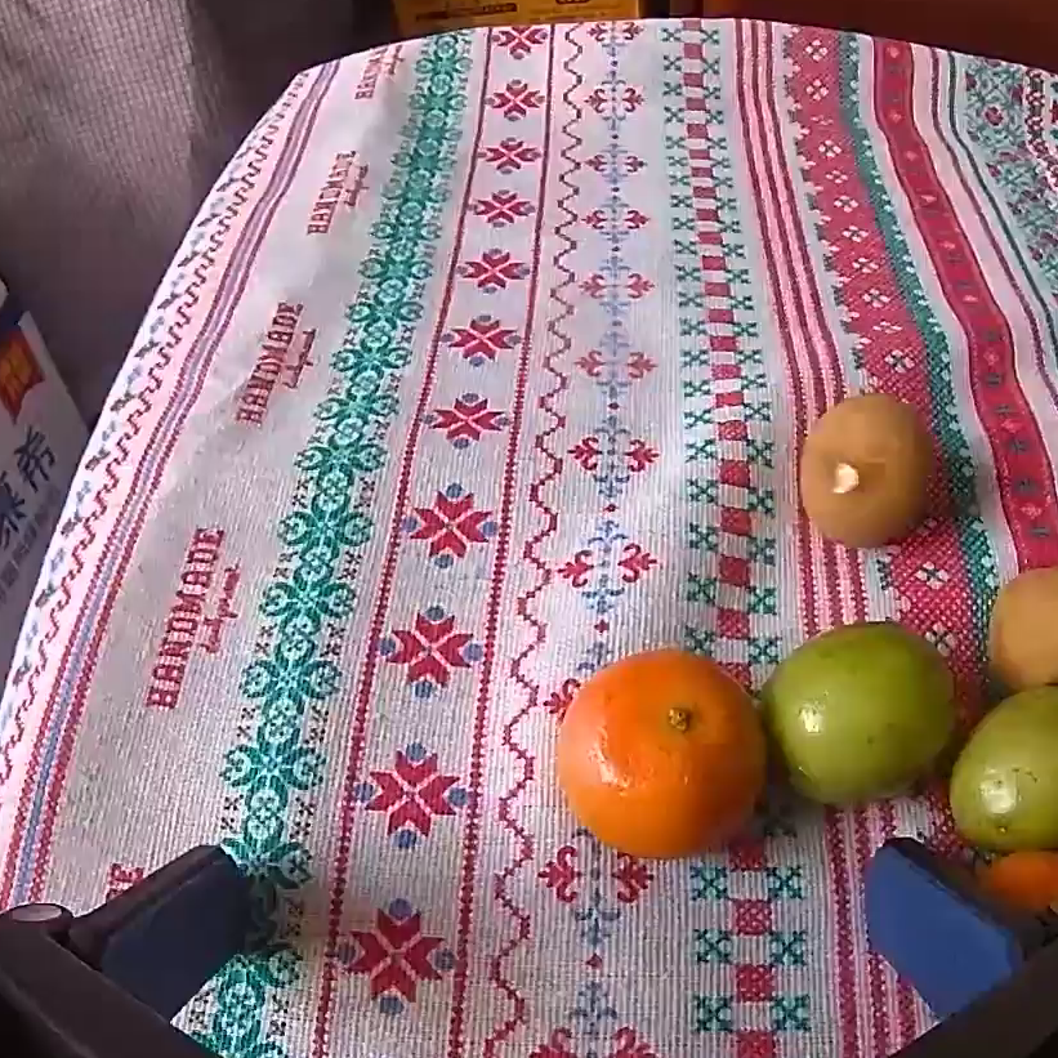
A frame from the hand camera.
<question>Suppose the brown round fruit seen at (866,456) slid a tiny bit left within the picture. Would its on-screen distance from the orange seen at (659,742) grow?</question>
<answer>No.</answer>
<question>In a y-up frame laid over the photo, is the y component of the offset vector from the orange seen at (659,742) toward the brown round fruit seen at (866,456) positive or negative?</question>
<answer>Positive.</answer>
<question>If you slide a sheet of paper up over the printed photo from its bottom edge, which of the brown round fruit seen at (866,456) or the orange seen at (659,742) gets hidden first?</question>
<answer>The orange.</answer>
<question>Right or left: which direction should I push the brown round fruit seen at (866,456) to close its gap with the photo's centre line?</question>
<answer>Left.</answer>
